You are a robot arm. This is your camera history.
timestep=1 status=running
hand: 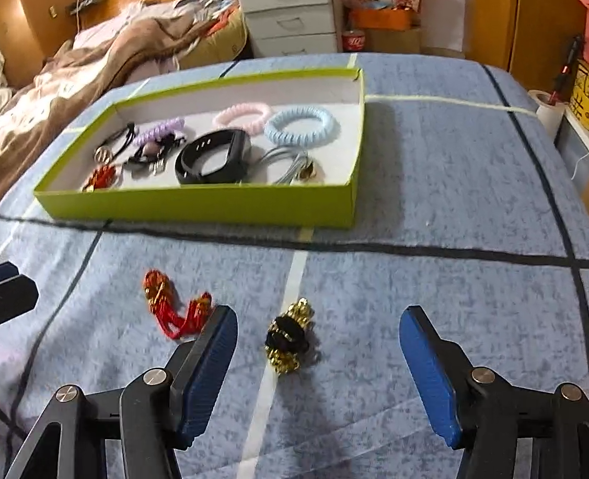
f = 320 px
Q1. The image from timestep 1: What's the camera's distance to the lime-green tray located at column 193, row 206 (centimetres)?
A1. 17.9

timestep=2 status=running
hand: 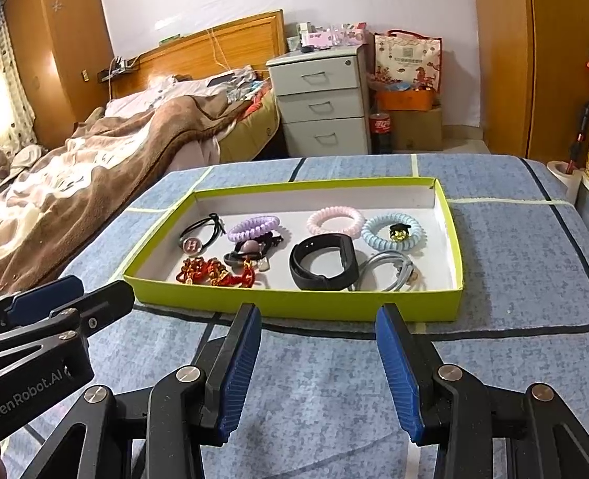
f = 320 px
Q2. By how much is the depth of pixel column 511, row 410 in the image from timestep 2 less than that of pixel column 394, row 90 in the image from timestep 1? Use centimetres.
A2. 20.0

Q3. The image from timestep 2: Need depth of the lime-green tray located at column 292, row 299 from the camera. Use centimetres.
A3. 21.1

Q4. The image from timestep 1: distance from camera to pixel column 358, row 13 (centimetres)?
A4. 117.6

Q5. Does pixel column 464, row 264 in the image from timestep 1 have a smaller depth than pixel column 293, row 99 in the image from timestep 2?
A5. yes

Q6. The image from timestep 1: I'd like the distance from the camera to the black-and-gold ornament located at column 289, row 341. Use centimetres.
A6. 12.9

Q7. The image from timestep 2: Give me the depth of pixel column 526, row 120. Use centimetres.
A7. 78.0

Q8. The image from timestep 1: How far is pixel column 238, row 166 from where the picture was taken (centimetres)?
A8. 19.7

